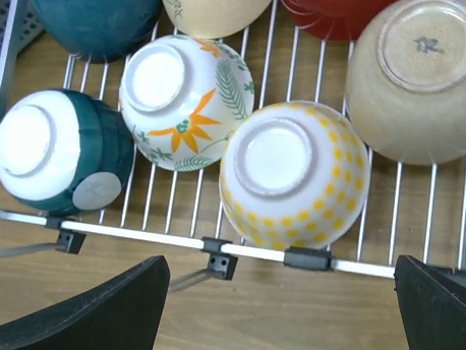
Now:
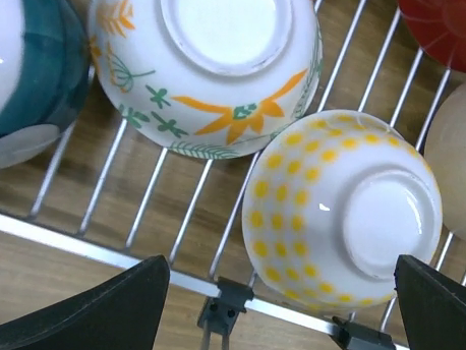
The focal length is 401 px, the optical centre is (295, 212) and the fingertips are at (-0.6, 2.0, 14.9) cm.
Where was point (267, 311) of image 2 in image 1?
[243, 253]
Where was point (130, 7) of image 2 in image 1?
[120, 99]
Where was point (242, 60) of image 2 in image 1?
[166, 98]
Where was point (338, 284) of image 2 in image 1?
[256, 211]
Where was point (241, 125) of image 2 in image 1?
[189, 136]
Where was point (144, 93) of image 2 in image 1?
[139, 139]
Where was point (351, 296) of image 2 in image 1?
[271, 218]
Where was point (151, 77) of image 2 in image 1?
[136, 129]
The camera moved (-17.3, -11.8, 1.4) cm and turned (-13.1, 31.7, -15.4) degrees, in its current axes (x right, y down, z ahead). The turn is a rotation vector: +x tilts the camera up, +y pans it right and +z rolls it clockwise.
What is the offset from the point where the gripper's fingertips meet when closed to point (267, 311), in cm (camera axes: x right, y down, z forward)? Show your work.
Match in image 1: (243, 253)
Lens distortion: small
Without the rotation = (243, 253) rotated by (13.1, -31.7, 15.4) degrees = (-29, 101)
Shift in x = -29 - 267 = -296 px
Pixels from centre = -29 - 295 = -324 px
Depth = (focal length * move right - pixels from centre * move ahead) / shift = (401 * (-17.3) - (-324) * 1.4) / (-296) = (-6937.3 - (-453.6)) / (-296) = -6483.7 / (-296) = 21.9 cm
Right of the camera = (x - centre x) * depth / focal length = (267 - 295) * 21.9 / 401 = -1.5 cm
Down from the camera = (y - centre y) * depth / focal length = (311 - 212) * 21.9 / 401 = 5.4 cm
From the fingertips = (right, down, depth) - fingertips = (-1.5, 5.4, 21.9) - (-0.6, 2.0, 14.9) = (-0.9, 3.4, 7.0) cm
If I closed now, would that point be between the fingertips? no
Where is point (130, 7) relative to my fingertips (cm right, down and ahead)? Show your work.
Match in image 1: (120, 99)
Lens distortion: small
Without the rotation = (120, 99) rotated by (13.1, -31.7, 15.4) degrees = (-255, -248)
Shift in x = -255 - 130 = -385 px
Pixels from centre = -255 - 295 = -550 px
Depth = (focal length * move right - pixels from centre * move ahead) / shift = (401 * (-17.3) - (-550) * 1.4) / (-385) = (-6937.3 - (-770)) / (-385) = -6167.3 / (-385) = 16.0 cm
Right of the camera ≈ -6.7 cm
Down from the camera ≈ -8.3 cm
From the fingertips = (right, down, depth) - fingertips = (-6.7, -8.3, 16.0) - (-0.6, 2.0, 14.9) = (-6.1, -10.3, 1.1) cm
If I closed now, would that point be between the fingertips? no
